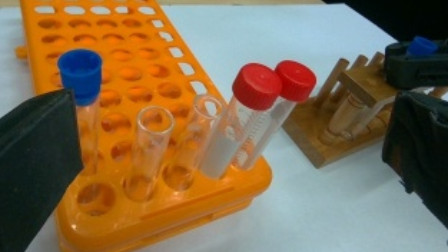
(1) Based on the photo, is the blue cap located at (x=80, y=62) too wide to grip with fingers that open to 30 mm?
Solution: no
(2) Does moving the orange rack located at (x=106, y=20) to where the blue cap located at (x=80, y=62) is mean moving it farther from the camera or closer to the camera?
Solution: closer
